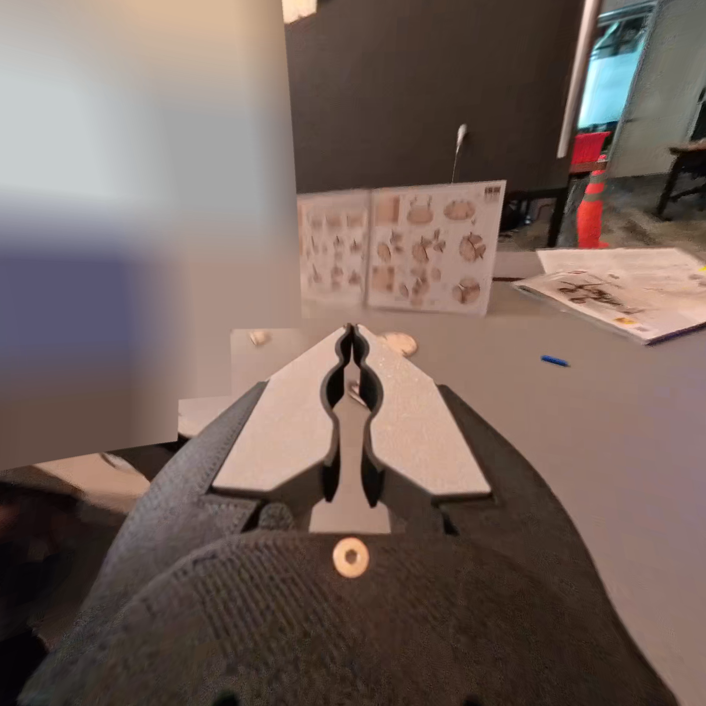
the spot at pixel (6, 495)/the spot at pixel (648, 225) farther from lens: The spot at pixel (648, 225).
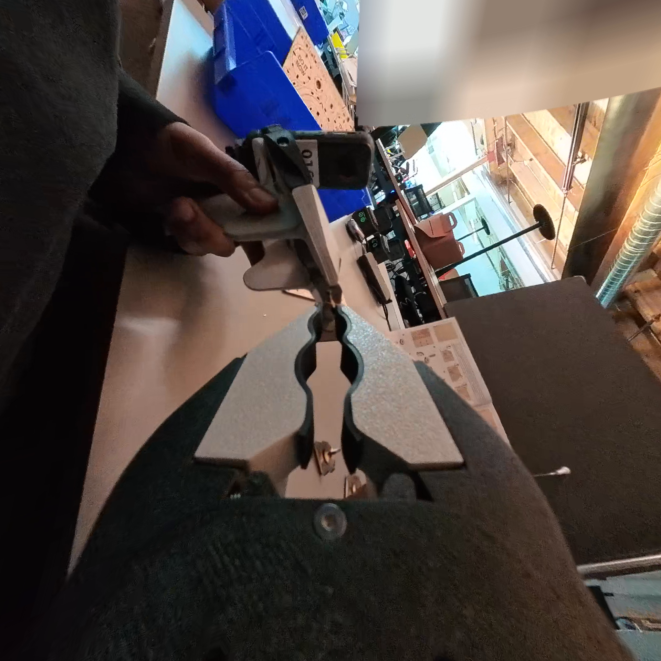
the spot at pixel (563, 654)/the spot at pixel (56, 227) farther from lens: The spot at pixel (56, 227).
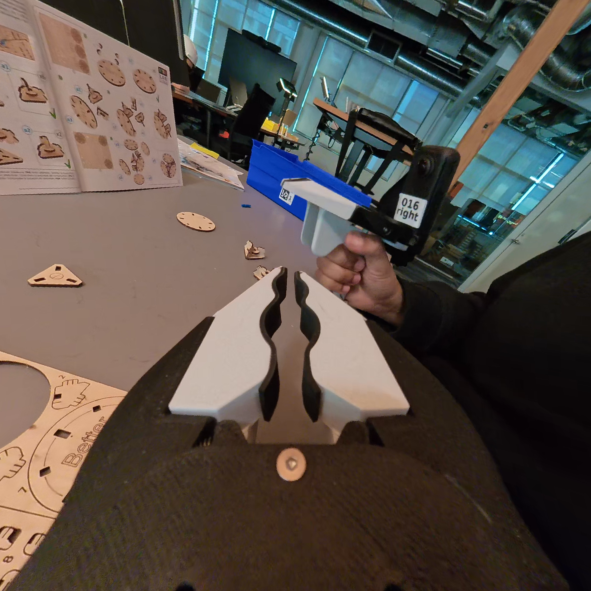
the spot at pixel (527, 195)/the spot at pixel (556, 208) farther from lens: The spot at pixel (527, 195).
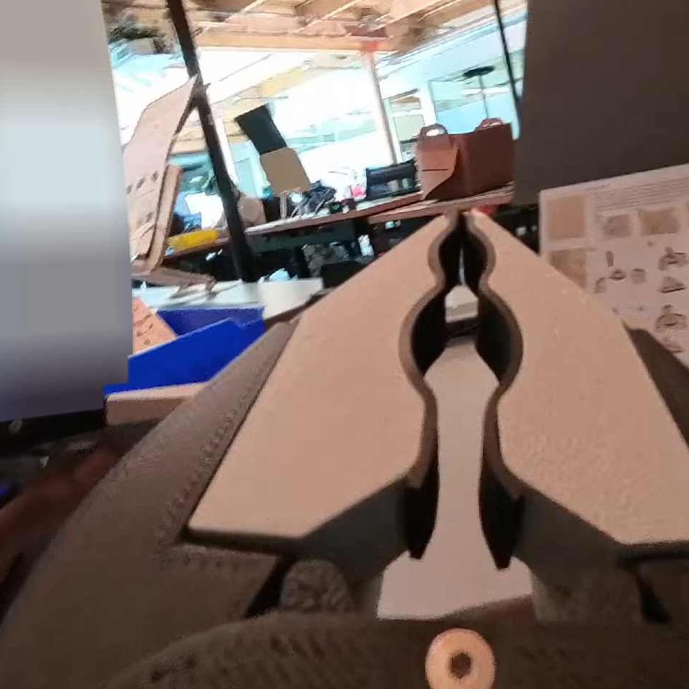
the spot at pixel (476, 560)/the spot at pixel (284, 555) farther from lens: The spot at pixel (476, 560).
